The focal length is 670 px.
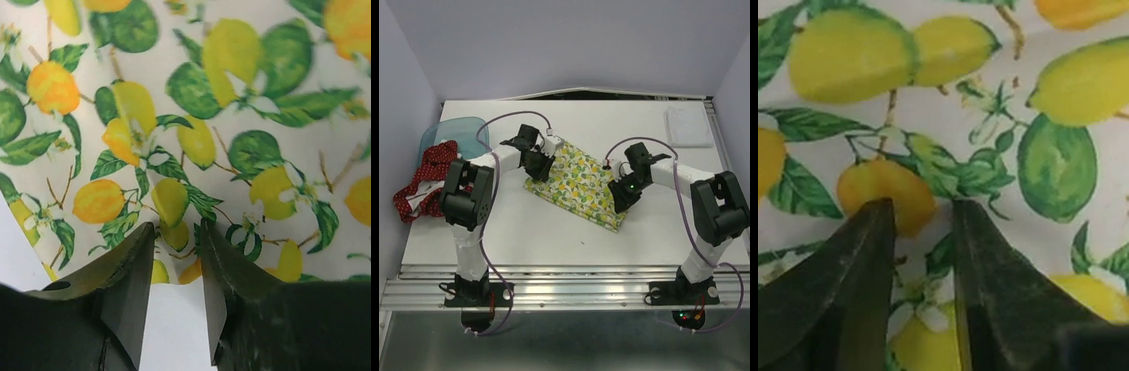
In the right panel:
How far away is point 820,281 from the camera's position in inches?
4.03

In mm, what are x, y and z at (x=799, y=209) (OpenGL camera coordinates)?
(-33, -5, -154)

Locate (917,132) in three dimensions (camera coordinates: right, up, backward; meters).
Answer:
(-0.006, 0.012, -0.151)

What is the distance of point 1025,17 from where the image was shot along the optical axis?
0.146 meters

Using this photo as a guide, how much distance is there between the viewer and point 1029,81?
151 millimetres

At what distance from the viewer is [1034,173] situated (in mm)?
158

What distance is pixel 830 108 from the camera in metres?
0.146

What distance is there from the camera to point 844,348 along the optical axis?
0.098m

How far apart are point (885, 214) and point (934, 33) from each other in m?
0.041

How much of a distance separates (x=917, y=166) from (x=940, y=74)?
0.022 m

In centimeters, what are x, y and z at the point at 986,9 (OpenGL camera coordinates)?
(0.9, 3.9, -14.4)

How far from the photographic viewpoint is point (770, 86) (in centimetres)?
14.3

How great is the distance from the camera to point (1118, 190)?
16.2 centimetres

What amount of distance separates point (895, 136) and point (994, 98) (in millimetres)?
24

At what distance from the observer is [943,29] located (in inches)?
5.65

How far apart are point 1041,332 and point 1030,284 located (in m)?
0.019

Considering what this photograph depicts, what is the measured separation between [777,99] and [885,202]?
1.29 inches
